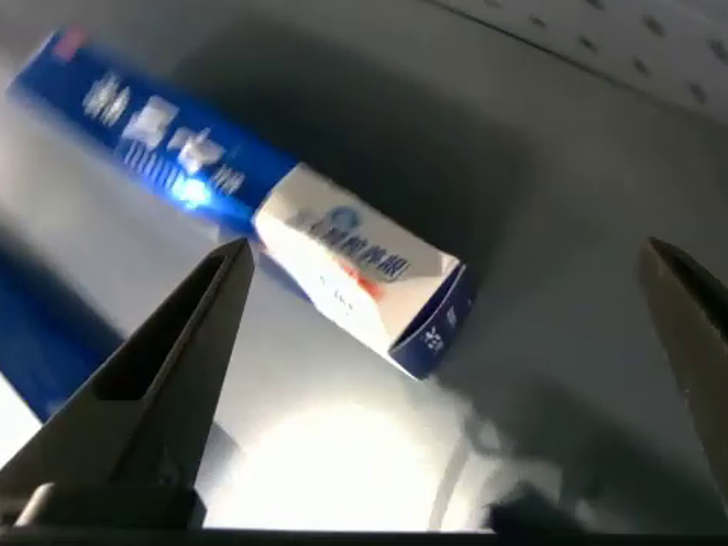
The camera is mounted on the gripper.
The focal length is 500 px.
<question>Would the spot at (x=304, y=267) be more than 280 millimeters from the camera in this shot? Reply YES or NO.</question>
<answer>NO</answer>
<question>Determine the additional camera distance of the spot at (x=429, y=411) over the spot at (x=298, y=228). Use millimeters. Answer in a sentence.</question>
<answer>Depth-wise, the spot at (x=429, y=411) exceeds the spot at (x=298, y=228) by 30 millimeters.</answer>
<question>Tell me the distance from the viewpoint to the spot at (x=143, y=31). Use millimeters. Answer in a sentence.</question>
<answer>From where the picture was taken, the spot at (x=143, y=31) is about 343 millimeters away.</answer>
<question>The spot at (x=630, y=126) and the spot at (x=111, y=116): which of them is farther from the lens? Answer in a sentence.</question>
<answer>Of the spot at (x=630, y=126) and the spot at (x=111, y=116), the more remote from the camera is the spot at (x=111, y=116).</answer>
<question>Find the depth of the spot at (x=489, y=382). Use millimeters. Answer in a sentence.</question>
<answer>The z-distance from the camera to the spot at (x=489, y=382) is 202 millimeters.</answer>
